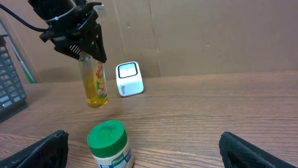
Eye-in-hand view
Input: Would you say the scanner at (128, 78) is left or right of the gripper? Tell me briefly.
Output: Left.
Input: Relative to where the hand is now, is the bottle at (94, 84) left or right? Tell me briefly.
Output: Left, no doubt.
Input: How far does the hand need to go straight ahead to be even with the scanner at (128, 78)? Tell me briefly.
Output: 422 mm.
